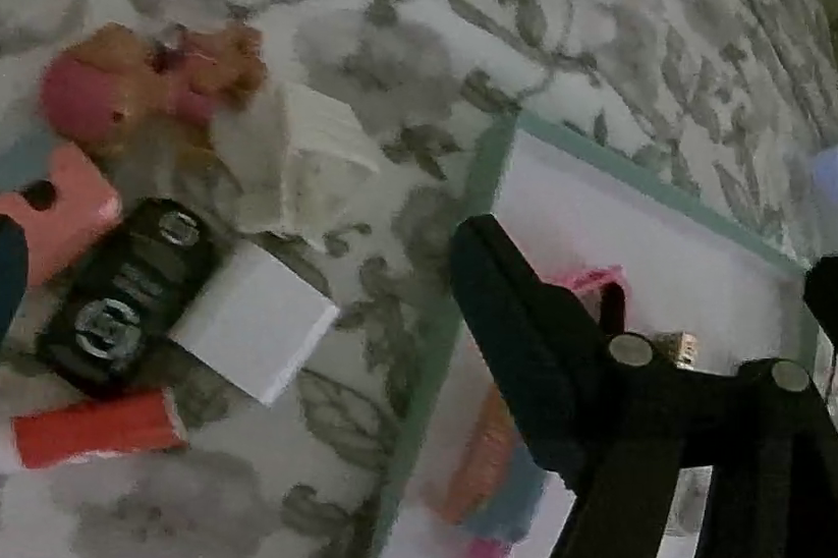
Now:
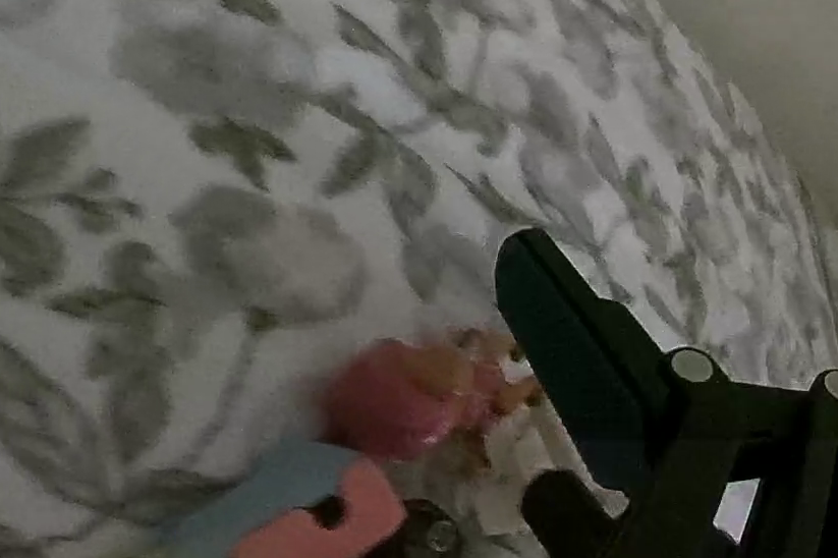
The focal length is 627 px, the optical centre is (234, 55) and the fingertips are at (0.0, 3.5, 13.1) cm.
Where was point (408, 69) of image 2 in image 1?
out of view
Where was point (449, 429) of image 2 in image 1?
[138, 107]
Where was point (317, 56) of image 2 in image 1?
out of view
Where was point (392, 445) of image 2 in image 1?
[84, 126]
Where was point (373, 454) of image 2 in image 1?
[76, 140]
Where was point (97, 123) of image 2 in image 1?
out of view
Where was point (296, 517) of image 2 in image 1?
[10, 201]
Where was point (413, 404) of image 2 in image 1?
[86, 83]
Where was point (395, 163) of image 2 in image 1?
out of view
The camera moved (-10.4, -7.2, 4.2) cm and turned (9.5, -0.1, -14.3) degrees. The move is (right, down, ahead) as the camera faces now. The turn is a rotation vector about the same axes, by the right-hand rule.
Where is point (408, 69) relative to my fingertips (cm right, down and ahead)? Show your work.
In image 1: out of view, so can't triangulate
Estimated depth ~ 24.6 cm
Right of the camera ~ 7.0 cm
Down from the camera ~ 0.6 cm
From the fingertips = (right, down, depth) - fingertips = (7.0, 0.6, 24.6) - (0.0, 3.5, 13.1) = (7.0, -2.9, 11.5) cm
If I closed now, would that point be between the fingertips? no
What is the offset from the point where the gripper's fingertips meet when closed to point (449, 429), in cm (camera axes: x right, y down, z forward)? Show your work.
In image 1: (138, 107)
Lens distortion: too large to triangulate
Estimated depth ~ 15.5 cm
Right of the camera ~ 6.4 cm
Down from the camera ~ 11.1 cm
From the fingertips = (right, down, depth) - fingertips = (6.4, 11.1, 15.5) - (0.0, 3.5, 13.1) = (6.4, 7.6, 2.4) cm
If I closed now, would that point be between the fingertips? no
